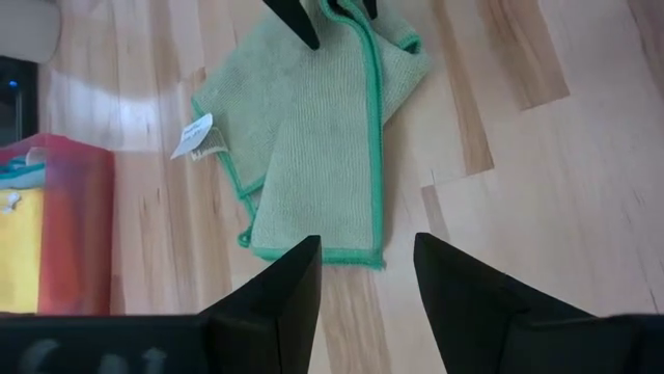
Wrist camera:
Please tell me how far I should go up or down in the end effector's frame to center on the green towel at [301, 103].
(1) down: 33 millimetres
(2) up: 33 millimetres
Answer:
2
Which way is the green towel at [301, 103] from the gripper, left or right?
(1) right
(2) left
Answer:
2
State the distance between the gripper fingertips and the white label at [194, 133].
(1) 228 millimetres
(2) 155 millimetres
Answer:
1
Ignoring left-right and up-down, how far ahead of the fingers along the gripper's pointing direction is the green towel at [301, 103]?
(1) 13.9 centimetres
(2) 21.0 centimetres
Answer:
1
